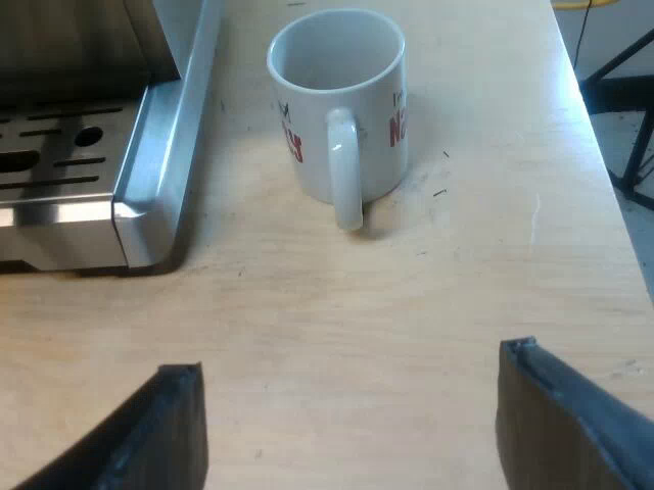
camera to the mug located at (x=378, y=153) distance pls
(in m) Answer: 0.387 metres.
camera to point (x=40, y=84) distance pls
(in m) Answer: 0.440 metres.
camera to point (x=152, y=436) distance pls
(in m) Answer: 0.090 metres.
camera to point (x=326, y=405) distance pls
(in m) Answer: 0.333 metres.
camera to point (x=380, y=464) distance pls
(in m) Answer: 0.310 metres.
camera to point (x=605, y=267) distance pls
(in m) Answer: 0.367 metres.
